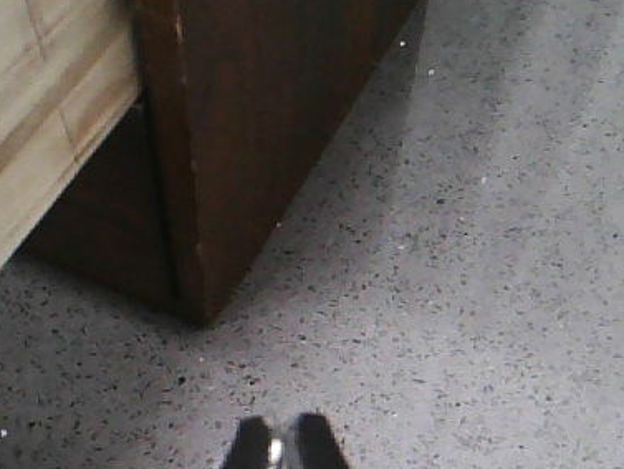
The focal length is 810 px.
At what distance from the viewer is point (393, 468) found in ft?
0.921

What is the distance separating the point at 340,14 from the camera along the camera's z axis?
312 millimetres

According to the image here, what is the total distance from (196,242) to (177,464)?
7.9cm

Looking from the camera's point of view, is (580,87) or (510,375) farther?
(580,87)

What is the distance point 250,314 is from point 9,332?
9.3cm

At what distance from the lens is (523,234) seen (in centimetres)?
34.7

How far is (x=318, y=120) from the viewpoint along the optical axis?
0.342m

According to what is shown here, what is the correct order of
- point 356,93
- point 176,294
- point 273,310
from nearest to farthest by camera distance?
point 176,294 < point 273,310 < point 356,93

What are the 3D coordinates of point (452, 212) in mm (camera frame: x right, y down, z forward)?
(61, -9, 353)

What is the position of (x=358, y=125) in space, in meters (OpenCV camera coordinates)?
(0.022, -0.051, 0.384)

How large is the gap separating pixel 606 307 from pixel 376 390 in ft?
0.331

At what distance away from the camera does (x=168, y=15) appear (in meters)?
0.196

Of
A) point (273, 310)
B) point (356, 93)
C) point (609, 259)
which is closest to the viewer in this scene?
point (273, 310)

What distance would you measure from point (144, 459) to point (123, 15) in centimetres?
15.4

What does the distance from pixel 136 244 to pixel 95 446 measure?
0.073 m

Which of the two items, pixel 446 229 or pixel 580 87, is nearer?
pixel 446 229

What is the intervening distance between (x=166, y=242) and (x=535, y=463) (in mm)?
149

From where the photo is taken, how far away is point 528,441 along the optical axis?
28.9cm

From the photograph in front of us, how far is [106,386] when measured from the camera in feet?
0.969

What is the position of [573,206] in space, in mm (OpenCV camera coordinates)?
(114, -12, 358)

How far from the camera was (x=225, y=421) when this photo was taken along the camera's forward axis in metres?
0.288

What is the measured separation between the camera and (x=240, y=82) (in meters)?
0.245
